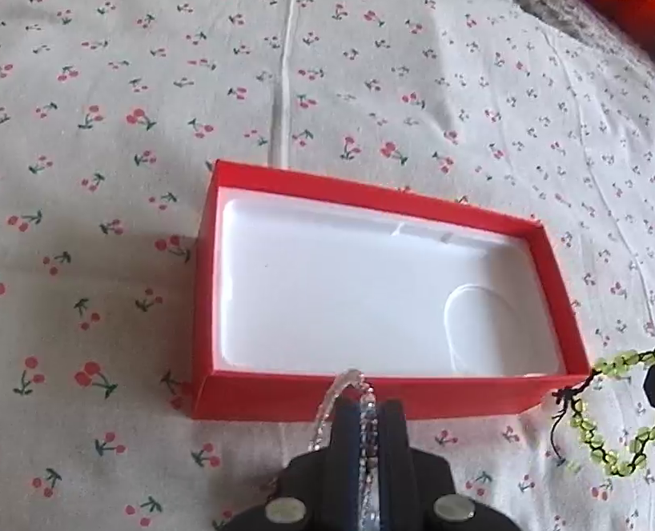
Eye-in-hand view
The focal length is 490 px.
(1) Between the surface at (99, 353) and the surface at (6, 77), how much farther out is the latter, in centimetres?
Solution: 5.4
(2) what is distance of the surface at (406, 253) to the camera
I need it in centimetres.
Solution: 23.2
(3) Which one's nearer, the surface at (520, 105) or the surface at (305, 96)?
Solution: surface at (305, 96)
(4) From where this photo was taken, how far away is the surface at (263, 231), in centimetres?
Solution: 20.8
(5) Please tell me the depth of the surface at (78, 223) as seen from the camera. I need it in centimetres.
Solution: 21.6
